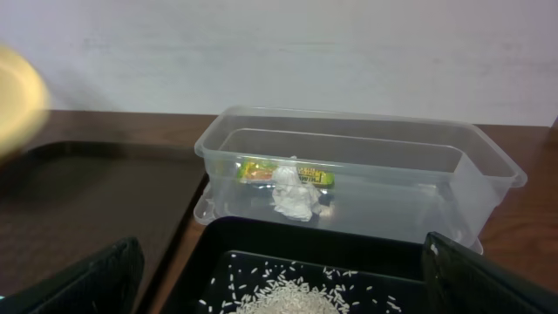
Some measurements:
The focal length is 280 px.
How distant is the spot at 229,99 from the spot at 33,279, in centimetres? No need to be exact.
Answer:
about 43 centimetres
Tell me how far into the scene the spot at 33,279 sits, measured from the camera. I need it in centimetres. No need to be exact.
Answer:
about 27 centimetres
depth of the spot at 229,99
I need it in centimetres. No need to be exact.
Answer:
about 59 centimetres
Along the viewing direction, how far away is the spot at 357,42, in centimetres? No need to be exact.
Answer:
about 52 centimetres
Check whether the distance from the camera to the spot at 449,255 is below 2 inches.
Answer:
no
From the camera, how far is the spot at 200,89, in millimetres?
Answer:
about 588 millimetres
